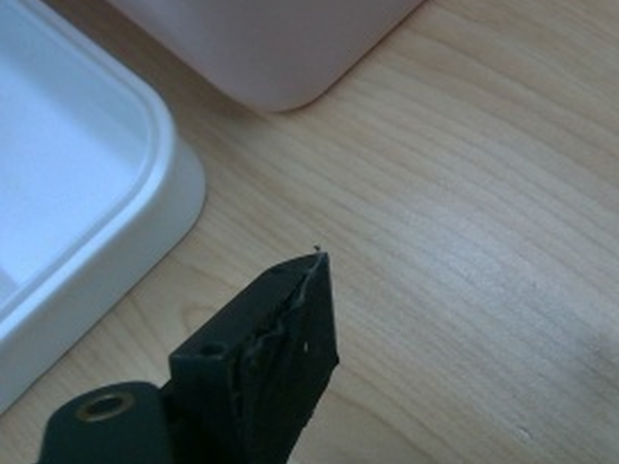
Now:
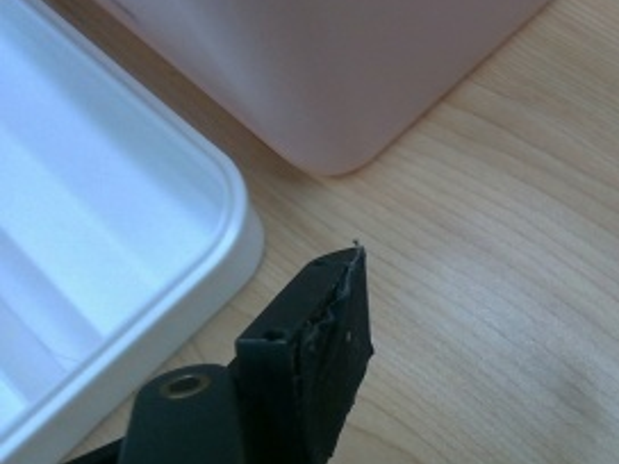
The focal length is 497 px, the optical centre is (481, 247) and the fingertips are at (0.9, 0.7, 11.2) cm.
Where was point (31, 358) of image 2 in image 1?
out of view
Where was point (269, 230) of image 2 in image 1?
[212, 174]
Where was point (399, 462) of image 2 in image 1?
[359, 420]
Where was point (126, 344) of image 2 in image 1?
[41, 300]
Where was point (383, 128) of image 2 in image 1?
[332, 56]
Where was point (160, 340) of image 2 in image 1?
[85, 296]
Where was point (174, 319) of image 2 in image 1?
[97, 272]
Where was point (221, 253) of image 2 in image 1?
[144, 199]
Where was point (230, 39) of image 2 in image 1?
out of view
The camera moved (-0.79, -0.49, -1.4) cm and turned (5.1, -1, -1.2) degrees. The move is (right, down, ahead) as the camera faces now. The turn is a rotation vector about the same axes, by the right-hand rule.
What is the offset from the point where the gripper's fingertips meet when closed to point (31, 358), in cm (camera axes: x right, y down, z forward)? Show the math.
In image 1: out of view, so can't triangulate
Depth ≈ 15.3 cm
Right of the camera ≈ -14.0 cm
Down from the camera ≈ 3.5 cm
Offset = (right, down, depth) - fingertips = (-14.0, 3.5, 15.3) - (0.9, 0.7, 11.2) = (-14.9, 2.8, 4.1) cm
Between the fingers? no
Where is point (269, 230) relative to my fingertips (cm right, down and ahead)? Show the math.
In image 1: (212, 174)
Lens distortion: small
With the camera's turn undone = (212, 174) rotated by (-5.1, 1, 1.2) degrees = (227, 214)
Parallax in x = 227 - 269 = -42 px
Pixels from centre = 227 - 481 = -254 px
Depth = (focal length * move right - pixels from centre * move ahead) / parallax = (497 * (-0.79) - (-254) * (-1.4)) / (-42) = (-392.63 - 355.6) / (-42) = -748.23 / (-42) = 17.8 cm
Right of the camera = (x - centre x) * depth / focal length = (269 - 481) * 17.8 / 497 = -7.6 cm
Down from the camera = (y - centre y) * depth / focal length = (230 - 247) * 17.8 / 497 = -0.6 cm
Offset = (right, down, depth) - fingertips = (-7.6, -0.6, 17.8) - (0.9, 0.7, 11.2) = (-8.5, -1.3, 6.6) cm
Between the fingers? no
